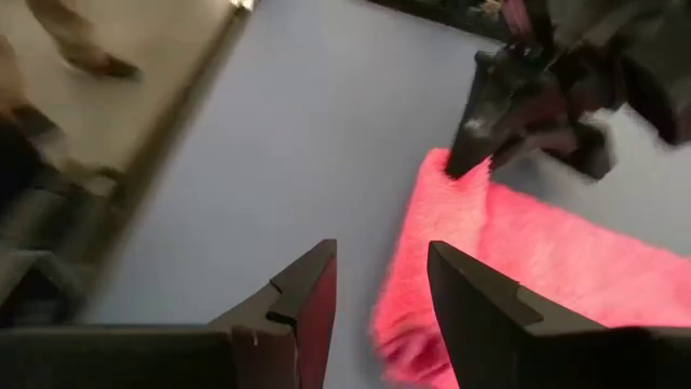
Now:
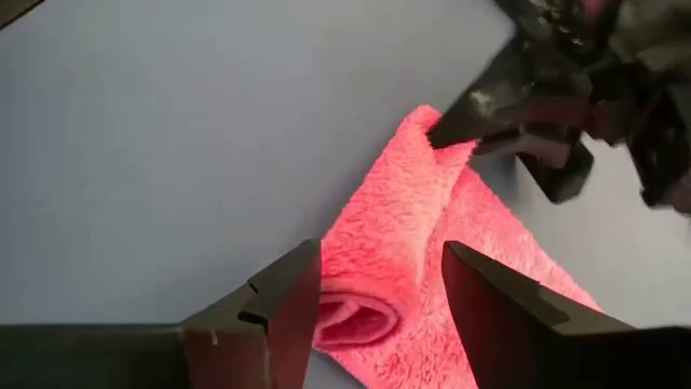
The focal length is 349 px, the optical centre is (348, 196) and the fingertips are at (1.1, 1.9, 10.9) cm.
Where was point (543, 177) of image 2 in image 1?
[572, 161]
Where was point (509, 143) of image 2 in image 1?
[518, 148]
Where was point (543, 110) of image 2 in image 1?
[530, 111]
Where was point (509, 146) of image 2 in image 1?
[521, 150]
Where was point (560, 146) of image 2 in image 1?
[564, 132]
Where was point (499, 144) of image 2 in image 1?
[510, 152]
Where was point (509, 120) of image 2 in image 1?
[506, 130]
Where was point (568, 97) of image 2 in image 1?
[543, 94]
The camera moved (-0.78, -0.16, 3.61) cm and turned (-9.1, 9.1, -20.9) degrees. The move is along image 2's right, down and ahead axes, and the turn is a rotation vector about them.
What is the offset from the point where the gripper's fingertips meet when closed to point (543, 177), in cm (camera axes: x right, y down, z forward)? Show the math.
In image 1: (572, 161)
Lens distortion: small
With the camera's turn undone = (572, 161) rotated by (9.1, -9.1, 20.9) degrees = (511, 178)
Parallax in x = 511 − 543 = -32 px
Pixels from centre = 511 − 348 = 163 px
Depth = (focal length × move right − pixels from centre × move ahead) / parallax = (349 × (-0.78) − 163 × 3.61) / (-32) = (-272.22 − 588.43) / (-32) = -860.65 / (-32) = 26.9 cm
Right of the camera ≈ 15.2 cm
Down from the camera ≈ -1.5 cm
Offset = (right, down, depth) − fingertips = (15.2, -1.5, 26.9) − (1.1, 1.9, 10.9) = (14.1, -3.4, 16.0) cm
Between the fingers? no
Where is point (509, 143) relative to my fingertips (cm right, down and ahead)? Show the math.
In image 1: (518, 148)
Lens distortion: small
With the camera's turn undone = (518, 148) rotated by (9.1, -9.1, 20.9) degrees = (473, 148)
Parallax in x = 473 − 509 = -36 px
Pixels from centre = 473 − 348 = 125 px
Depth = (focal length × move right − pixels from centre × move ahead) / parallax = (349 × (-0.78) − 125 × 3.61) / (-36) = (-272.22 − 451.25) / (-36) = -723.47 / (-36) = 20.1 cm
Right of the camera = (x − centre x) × depth / focal length = (509 − 348) × 20.1 / 349 = 9.3 cm
Down from the camera = (y − centre y) × depth / focal length = (143 − 196) × 20.1 / 349 = -3.1 cm
Offset = (right, down, depth) − fingertips = (9.3, -3.1, 20.1) − (1.1, 1.9, 10.9) = (8.2, -5.0, 9.2) cm
Between the fingers? no
